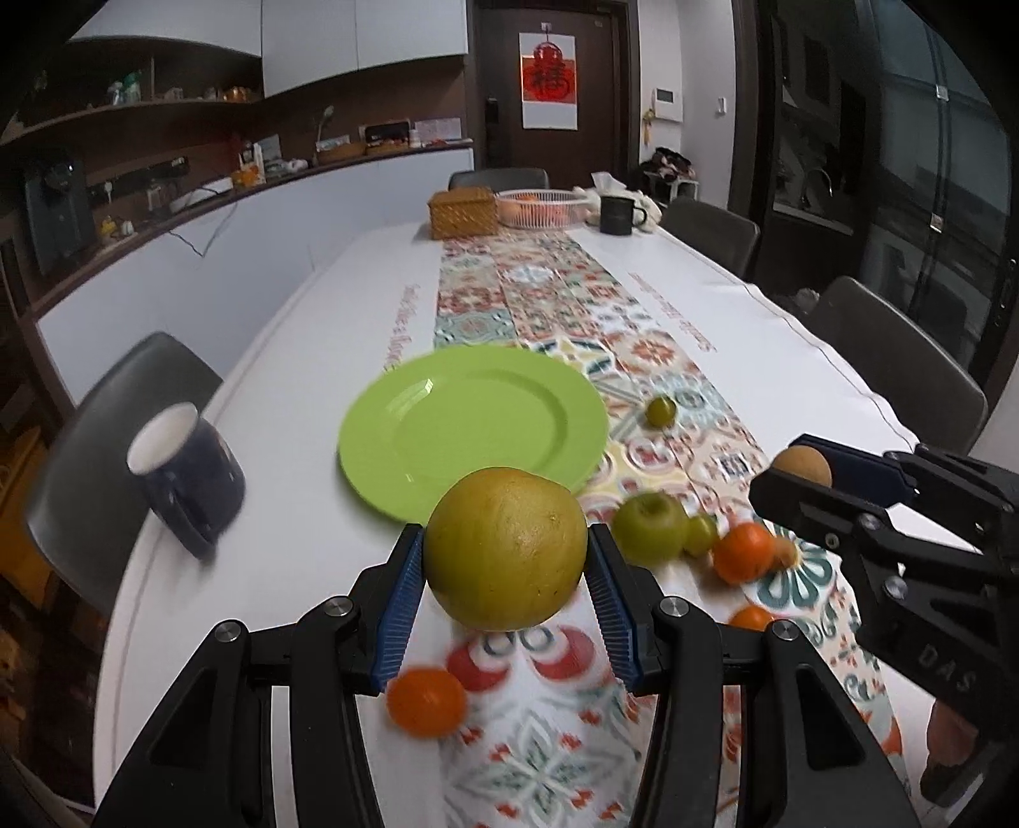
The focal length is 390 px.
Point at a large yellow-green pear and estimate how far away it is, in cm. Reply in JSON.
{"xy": [505, 547], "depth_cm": 9.5}
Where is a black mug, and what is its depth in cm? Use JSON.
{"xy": [616, 214], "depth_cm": 80.8}
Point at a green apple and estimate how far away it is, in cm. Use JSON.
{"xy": [649, 525], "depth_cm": 20.5}
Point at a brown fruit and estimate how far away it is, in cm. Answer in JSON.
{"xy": [804, 463], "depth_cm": 12.4}
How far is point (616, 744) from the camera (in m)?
0.15
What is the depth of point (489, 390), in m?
0.36
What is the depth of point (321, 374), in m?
0.42
